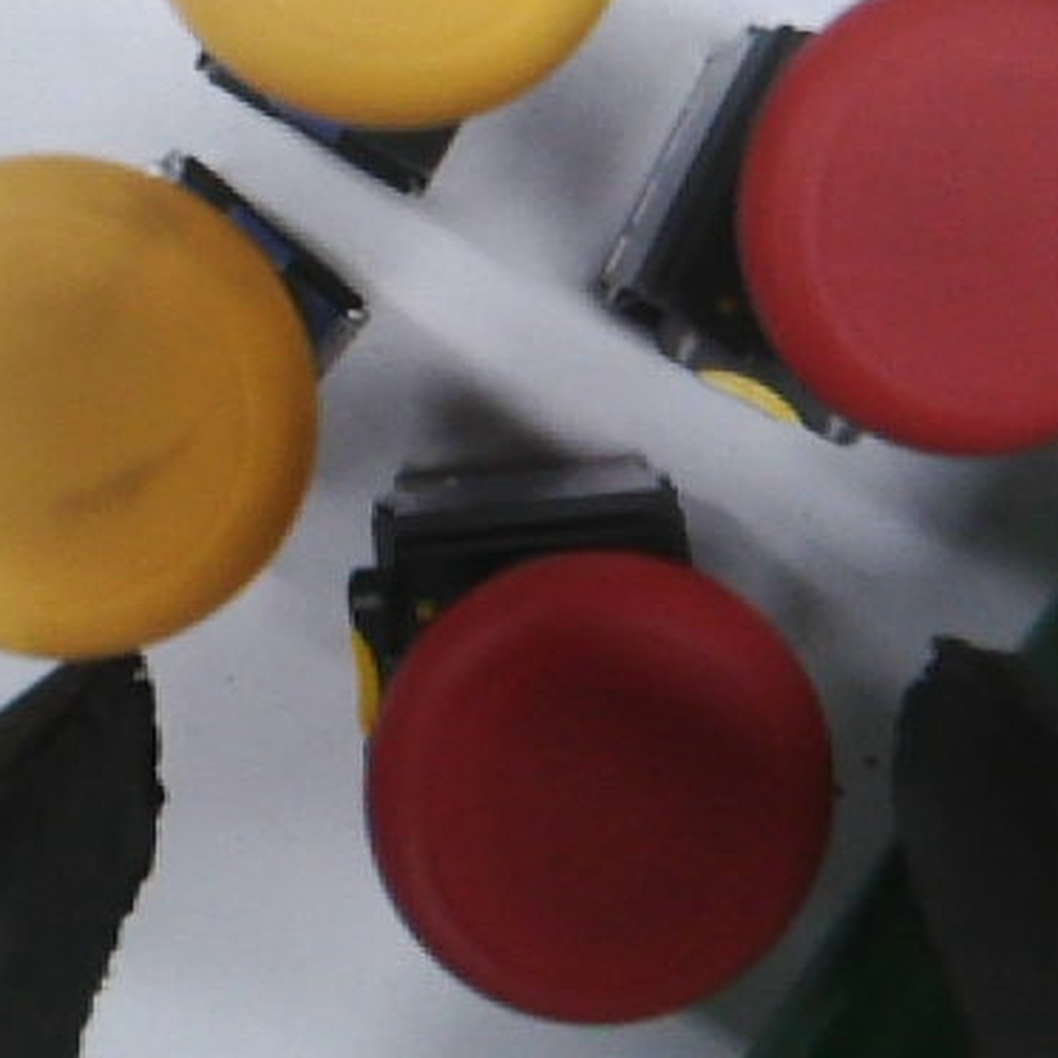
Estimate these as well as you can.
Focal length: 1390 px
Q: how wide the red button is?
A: I'd estimate 3.7 cm.
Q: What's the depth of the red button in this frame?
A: It's 11.0 cm away.
